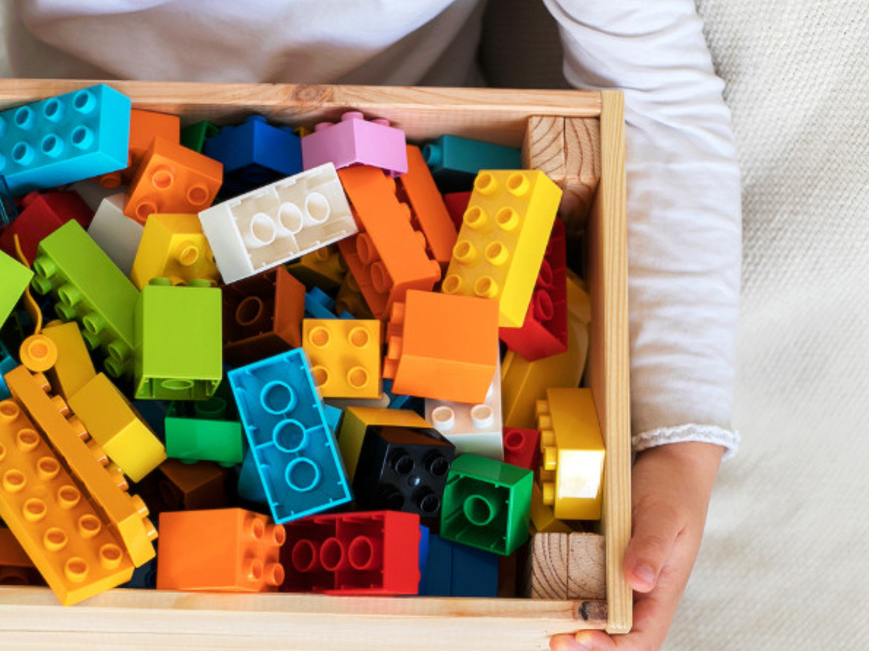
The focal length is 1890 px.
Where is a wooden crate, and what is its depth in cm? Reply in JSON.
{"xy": [259, 616], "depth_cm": 73.1}
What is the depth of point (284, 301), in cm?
77.3
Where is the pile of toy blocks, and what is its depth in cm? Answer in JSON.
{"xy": [237, 359], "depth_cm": 77.3}
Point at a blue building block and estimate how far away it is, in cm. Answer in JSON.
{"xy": [289, 437], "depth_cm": 74.2}
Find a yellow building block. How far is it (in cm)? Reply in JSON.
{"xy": [40, 502], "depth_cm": 73.0}
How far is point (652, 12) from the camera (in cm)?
83.5
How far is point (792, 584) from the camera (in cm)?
89.2
